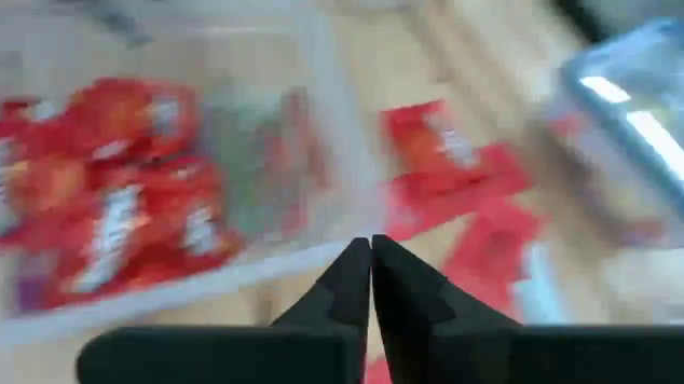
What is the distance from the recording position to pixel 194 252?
213mm

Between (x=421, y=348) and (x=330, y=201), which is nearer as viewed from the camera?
(x=421, y=348)

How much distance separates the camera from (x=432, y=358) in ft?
0.192

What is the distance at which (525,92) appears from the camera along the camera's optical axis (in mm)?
354

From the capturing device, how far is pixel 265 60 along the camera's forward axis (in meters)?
0.300

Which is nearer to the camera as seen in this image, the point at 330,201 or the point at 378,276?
the point at 378,276

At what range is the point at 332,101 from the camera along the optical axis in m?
0.296

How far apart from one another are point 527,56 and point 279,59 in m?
0.270

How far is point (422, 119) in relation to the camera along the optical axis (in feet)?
1.011

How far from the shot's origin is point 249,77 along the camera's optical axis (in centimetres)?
28.9

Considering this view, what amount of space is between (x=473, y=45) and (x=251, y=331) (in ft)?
1.326

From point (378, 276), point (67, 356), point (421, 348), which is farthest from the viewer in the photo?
point (67, 356)

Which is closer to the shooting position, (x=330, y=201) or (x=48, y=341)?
(x=48, y=341)

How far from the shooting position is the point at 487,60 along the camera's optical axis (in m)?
0.364

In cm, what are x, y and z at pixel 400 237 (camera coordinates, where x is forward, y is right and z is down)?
(25.5, 4.3, 3.3)

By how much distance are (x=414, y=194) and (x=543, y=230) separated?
0.373ft

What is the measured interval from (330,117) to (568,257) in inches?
8.80

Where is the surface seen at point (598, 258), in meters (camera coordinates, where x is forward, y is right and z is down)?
(0.286, 0.212, 0.055)

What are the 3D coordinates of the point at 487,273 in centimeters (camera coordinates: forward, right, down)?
(25.5, 10.7, 6.0)

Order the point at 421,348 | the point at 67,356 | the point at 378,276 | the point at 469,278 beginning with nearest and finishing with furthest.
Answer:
the point at 421,348 < the point at 378,276 < the point at 67,356 < the point at 469,278

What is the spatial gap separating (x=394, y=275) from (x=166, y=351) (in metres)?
0.054

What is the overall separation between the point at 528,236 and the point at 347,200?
149 mm

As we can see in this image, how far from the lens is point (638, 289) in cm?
28.0
